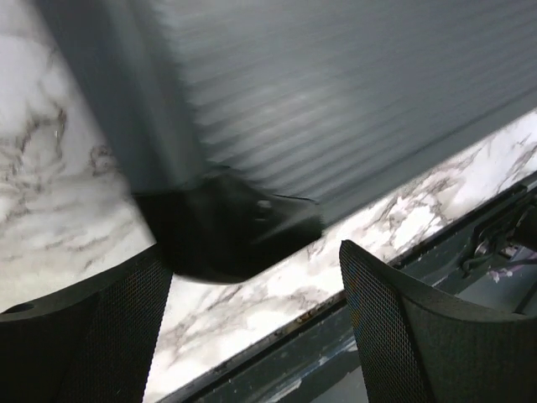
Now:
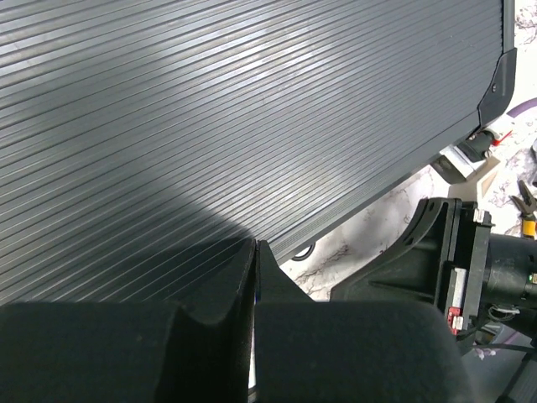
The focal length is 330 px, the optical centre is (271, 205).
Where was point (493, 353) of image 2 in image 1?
[510, 273]
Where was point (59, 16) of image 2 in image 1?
out of view
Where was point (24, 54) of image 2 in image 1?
out of view
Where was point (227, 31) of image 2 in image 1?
out of view
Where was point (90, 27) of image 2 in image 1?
out of view
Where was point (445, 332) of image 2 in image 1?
on the gripper
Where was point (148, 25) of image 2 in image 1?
out of view
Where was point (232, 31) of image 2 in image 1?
out of view
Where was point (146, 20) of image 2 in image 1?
out of view
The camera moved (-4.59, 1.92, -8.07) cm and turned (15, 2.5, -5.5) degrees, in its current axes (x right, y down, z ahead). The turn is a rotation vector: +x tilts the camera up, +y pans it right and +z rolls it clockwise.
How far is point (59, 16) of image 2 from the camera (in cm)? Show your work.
Same point in image 1: out of view, so can't triangulate
Estimated depth ≈ 10.0 cm
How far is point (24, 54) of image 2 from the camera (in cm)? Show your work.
Same point in image 1: out of view, so can't triangulate
Estimated depth ≈ 9.9 cm
